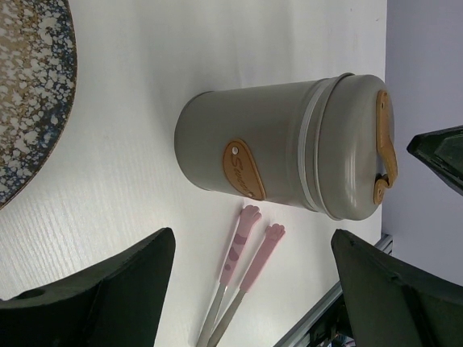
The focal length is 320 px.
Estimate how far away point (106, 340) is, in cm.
8.2
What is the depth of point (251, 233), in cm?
40.3
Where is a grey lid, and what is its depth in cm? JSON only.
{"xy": [347, 155], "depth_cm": 19.6}
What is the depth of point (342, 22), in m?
0.499
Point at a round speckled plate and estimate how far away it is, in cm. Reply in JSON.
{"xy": [38, 55], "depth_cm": 20.2}
